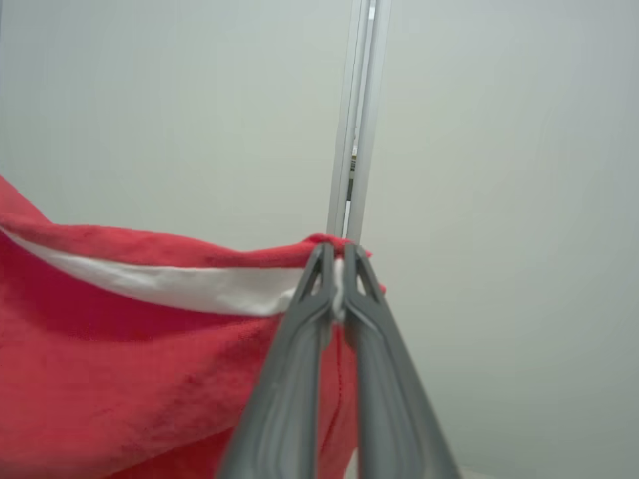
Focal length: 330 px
Tell me the distance between the camera and the spot at <210, 26>.
74.8 cm

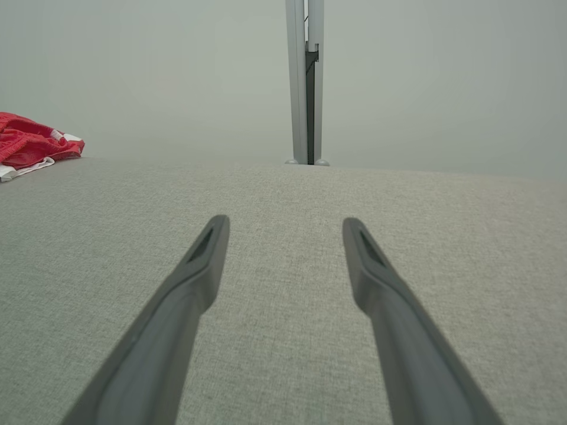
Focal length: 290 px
Tell me the distance between the camera and the spot at <85, 194>.
37.7 cm

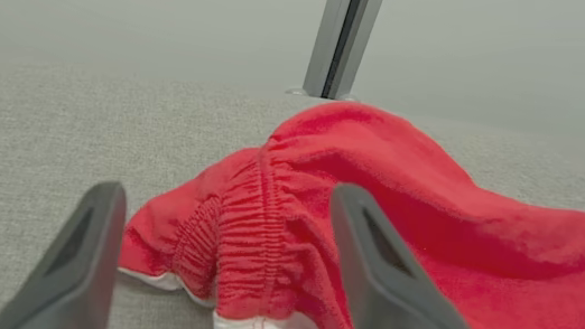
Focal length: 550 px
Tell me the distance between the camera and the spot at <493, 242>.
20.5 cm

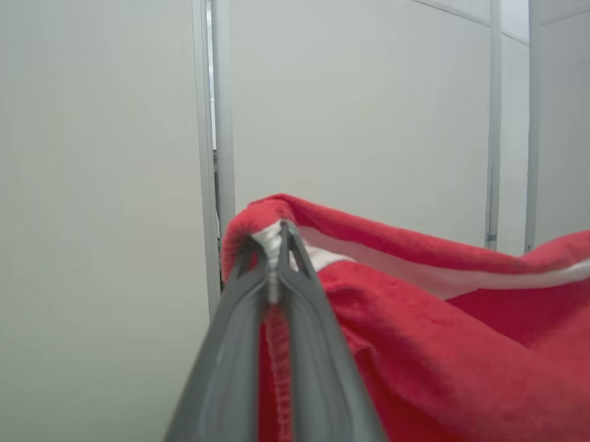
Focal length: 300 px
Tell me the distance between the camera and the spot at <429, 28>.
92.1 cm

